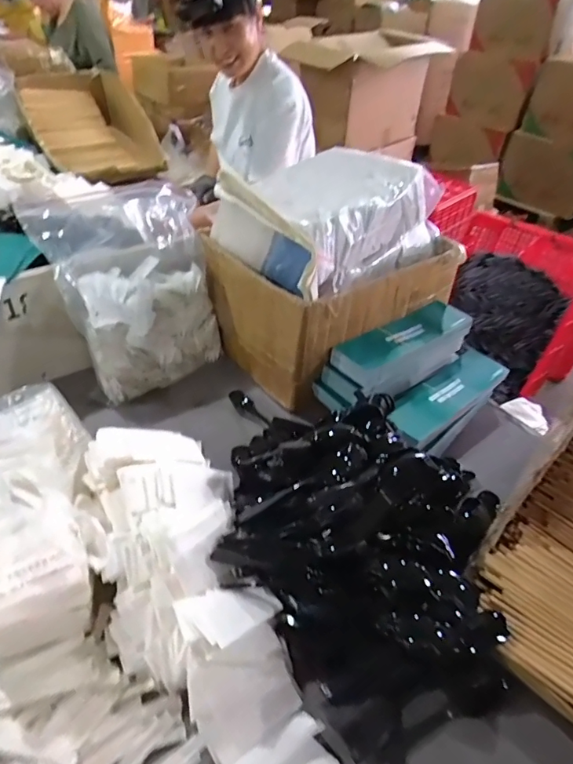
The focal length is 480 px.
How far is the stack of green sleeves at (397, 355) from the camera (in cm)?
83.2
